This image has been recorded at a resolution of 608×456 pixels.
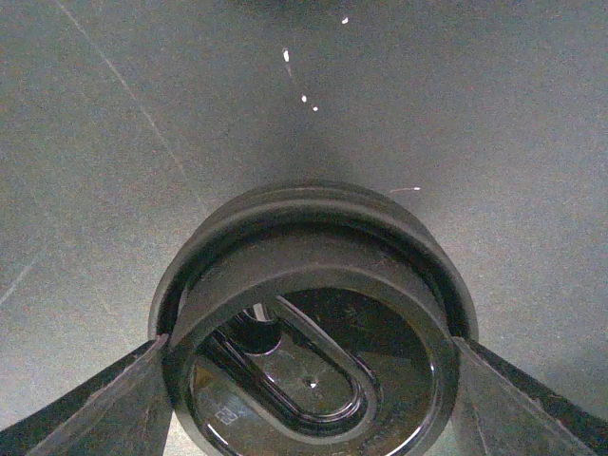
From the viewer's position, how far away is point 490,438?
78 mm

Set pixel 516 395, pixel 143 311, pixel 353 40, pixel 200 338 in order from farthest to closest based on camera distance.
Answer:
1. pixel 143 311
2. pixel 353 40
3. pixel 200 338
4. pixel 516 395

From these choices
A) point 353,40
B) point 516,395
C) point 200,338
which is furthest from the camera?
point 353,40

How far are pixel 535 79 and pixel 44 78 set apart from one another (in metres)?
0.23

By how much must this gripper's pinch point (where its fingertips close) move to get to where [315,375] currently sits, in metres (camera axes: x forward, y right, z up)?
(0.006, 0.002, -0.007)

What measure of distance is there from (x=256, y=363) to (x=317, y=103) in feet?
0.40

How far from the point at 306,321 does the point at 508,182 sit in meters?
0.13

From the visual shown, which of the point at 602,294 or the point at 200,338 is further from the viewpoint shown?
the point at 602,294

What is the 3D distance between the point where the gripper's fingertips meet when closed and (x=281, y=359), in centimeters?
1.0

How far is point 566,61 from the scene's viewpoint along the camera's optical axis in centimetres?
16.6

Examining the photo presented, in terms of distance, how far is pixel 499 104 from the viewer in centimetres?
16.9

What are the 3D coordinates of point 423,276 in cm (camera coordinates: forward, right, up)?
(9.9, 3.3, -1.3)

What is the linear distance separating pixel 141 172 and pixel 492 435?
17.1cm

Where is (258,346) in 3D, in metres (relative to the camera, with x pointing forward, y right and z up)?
(0.100, -0.011, -0.031)

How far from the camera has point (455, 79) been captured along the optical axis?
0.552 ft

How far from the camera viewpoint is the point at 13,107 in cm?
17.7

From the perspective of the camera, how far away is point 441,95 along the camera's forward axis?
17.0 centimetres

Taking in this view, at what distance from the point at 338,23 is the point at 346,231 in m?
0.12

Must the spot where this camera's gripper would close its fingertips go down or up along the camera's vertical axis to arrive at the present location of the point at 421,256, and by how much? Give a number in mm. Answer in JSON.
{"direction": "up", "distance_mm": 26}

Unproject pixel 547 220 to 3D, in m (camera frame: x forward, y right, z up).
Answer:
(0.176, 0.118, 0.004)

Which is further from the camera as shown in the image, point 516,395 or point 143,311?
point 143,311

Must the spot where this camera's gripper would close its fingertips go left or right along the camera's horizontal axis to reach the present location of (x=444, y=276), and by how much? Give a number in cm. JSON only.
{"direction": "right", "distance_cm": 3.6}

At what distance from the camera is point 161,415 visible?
0.09 m

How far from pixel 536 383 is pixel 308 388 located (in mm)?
57

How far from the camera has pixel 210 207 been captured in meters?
0.18

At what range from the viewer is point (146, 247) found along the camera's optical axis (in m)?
0.18

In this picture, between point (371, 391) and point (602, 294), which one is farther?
point (602, 294)
